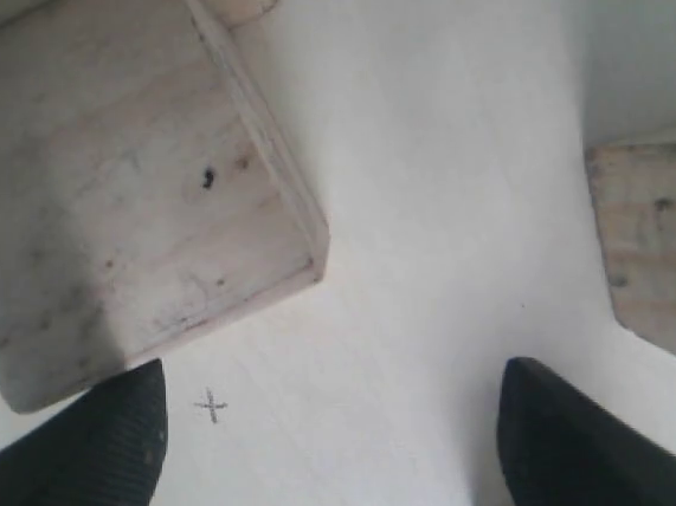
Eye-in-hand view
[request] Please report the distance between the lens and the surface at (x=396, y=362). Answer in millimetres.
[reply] 164
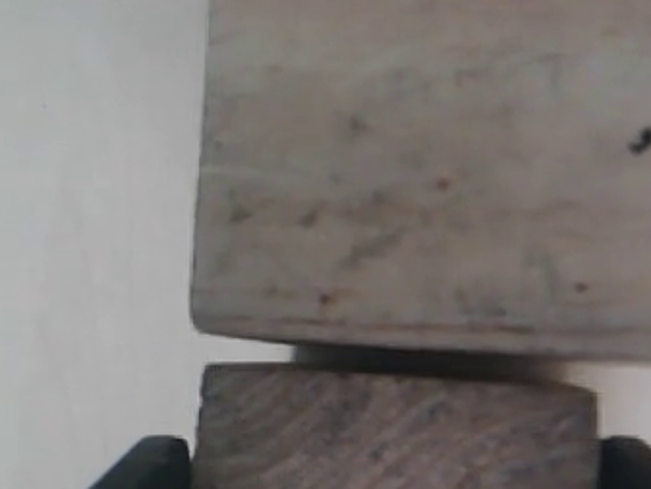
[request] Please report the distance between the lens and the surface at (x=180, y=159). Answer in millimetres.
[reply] 178
